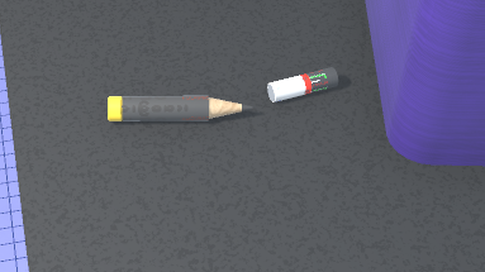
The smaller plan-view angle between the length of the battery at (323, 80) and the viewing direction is 66 deg.
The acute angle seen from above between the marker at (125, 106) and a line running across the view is 3 deg.
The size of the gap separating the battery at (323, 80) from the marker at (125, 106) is 0.019 meters.
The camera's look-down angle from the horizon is 47 deg.
